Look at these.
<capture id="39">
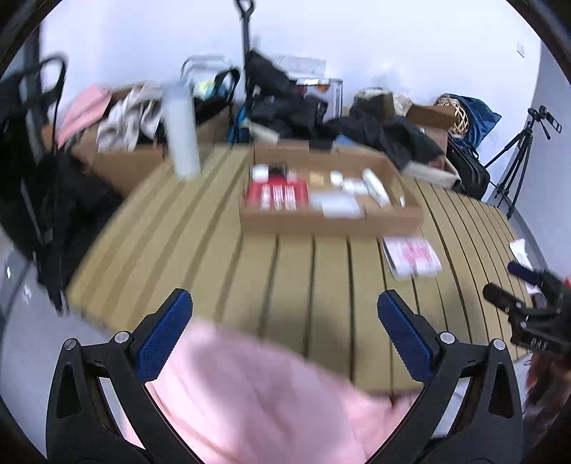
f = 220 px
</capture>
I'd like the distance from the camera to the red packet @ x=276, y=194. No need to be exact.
378 mm
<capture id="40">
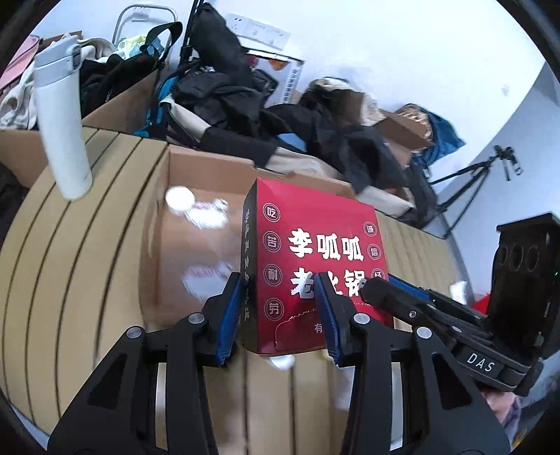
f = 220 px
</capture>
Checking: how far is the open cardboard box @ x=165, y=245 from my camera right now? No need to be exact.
243 mm
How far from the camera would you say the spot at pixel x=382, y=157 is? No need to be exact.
422 mm
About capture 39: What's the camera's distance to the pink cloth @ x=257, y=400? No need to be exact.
143 mm
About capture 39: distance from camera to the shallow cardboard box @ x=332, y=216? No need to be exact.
319 mm
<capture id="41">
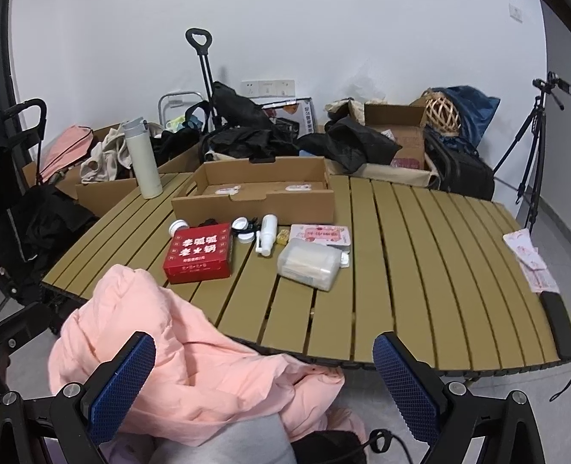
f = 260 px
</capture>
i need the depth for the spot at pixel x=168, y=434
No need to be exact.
169 mm
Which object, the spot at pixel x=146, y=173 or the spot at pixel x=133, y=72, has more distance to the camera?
the spot at pixel x=133, y=72
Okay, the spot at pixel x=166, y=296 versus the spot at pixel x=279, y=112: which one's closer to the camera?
the spot at pixel x=166, y=296
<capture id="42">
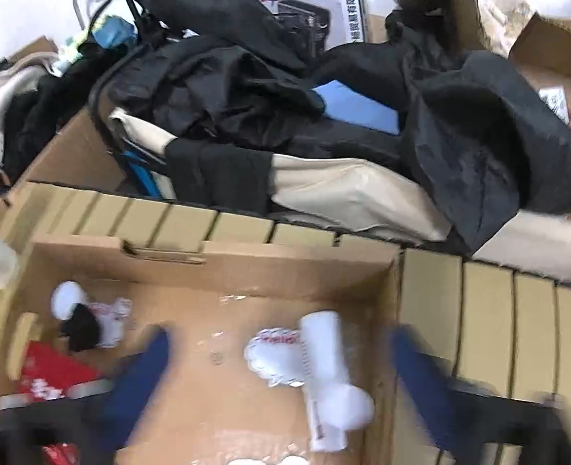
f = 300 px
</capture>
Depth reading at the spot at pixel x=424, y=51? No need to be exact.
362 mm
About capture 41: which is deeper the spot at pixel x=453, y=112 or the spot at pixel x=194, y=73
the spot at pixel x=194, y=73
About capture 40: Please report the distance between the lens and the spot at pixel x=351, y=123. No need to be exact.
582 mm
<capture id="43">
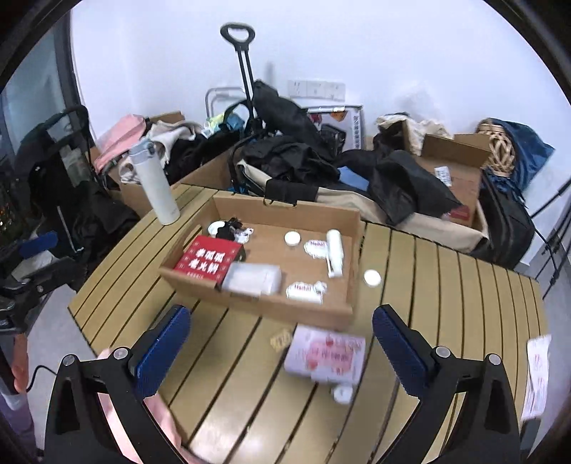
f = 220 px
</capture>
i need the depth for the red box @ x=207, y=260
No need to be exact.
371 mm
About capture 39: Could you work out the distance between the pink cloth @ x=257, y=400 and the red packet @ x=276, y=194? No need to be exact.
310 mm
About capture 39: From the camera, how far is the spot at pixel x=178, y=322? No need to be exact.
86 mm
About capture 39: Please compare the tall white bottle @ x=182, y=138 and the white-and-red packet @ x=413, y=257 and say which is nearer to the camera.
the white-and-red packet
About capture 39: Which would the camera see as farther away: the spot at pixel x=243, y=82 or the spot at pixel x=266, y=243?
the spot at pixel x=243, y=82
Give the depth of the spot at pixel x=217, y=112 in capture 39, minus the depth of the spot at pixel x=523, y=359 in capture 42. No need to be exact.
528 mm
